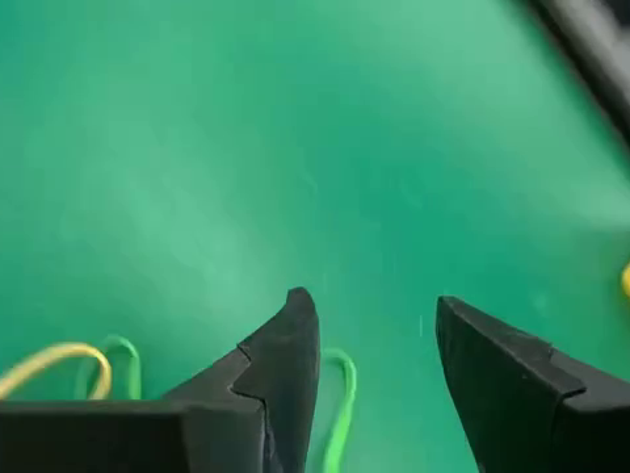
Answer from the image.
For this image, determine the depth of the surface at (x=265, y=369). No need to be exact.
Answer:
7 cm.
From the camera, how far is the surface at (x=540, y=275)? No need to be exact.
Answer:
26 cm.
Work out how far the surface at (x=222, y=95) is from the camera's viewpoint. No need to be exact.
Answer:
23 cm.
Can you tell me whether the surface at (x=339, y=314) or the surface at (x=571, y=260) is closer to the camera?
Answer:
The surface at (x=339, y=314).
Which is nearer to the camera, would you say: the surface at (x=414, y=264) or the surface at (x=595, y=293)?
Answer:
The surface at (x=414, y=264).
